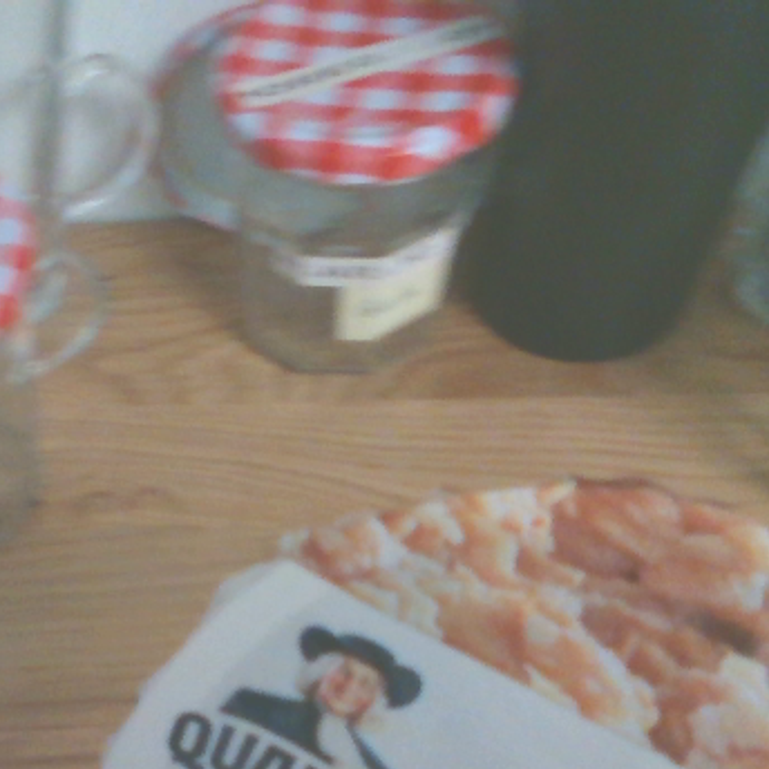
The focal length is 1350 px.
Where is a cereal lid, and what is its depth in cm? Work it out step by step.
Pixel: (343, 90)
Edges: (217, 92), (515, 92)
Span in pixels = 515 − 217 = 298 px
Physical span ≈ 8.0 cm
Depth = focal length × physical span / span in pixels = 1350 × 8.0 / 298 = 36.2 cm
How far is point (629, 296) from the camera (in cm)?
41.4
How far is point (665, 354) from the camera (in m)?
0.44
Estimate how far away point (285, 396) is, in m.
0.44
